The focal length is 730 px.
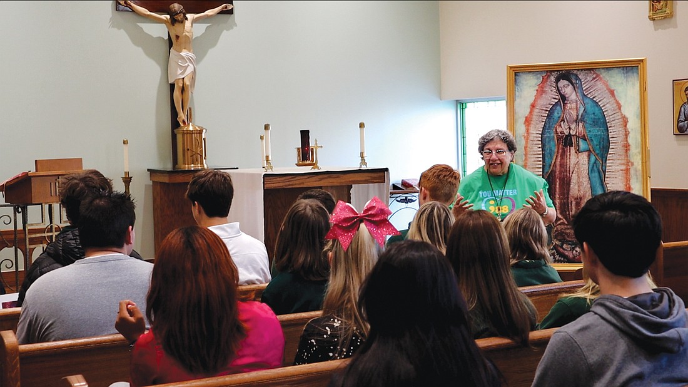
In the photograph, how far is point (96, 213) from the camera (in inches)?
108

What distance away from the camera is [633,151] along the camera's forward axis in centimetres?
524

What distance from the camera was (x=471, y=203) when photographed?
4723 millimetres

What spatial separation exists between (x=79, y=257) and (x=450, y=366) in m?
2.22

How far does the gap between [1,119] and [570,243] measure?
5706mm

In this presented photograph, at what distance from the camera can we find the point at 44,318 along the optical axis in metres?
2.59

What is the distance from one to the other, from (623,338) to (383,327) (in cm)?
63

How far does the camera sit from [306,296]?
2.94 m

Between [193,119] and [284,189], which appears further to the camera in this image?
[193,119]

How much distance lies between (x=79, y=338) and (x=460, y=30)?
7775 millimetres

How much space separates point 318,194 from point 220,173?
509 mm

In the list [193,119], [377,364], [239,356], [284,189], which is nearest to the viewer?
[377,364]

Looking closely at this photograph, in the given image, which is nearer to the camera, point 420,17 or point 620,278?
point 620,278

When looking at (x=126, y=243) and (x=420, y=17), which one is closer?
(x=126, y=243)

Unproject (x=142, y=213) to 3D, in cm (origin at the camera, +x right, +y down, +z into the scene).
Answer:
(-226, 22, 816)

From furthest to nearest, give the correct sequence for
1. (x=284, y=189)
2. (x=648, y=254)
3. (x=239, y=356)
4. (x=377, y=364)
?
(x=284, y=189), (x=239, y=356), (x=648, y=254), (x=377, y=364)

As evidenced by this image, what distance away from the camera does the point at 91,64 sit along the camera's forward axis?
7.88 m

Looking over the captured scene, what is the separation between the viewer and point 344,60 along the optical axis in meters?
9.23

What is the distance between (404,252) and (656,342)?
2.22 feet

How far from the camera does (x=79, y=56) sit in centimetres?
782

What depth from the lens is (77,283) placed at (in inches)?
102

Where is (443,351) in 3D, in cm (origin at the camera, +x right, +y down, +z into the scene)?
(19, 30, 139)

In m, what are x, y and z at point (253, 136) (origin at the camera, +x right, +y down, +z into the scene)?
(-1.08, -0.67, 8.68)
